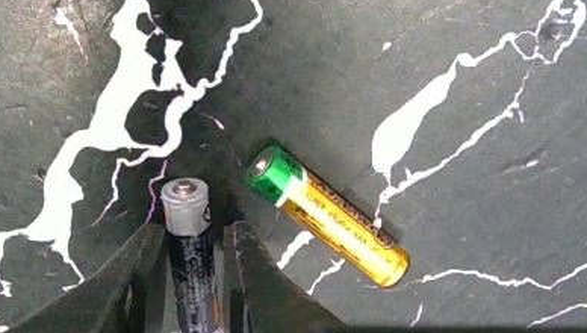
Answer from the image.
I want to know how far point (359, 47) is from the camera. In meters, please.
0.134

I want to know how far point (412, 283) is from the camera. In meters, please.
0.164

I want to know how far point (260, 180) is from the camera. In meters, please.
0.137

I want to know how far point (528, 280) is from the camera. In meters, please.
0.168

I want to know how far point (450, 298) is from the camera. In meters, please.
0.168

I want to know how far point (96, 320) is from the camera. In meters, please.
0.086

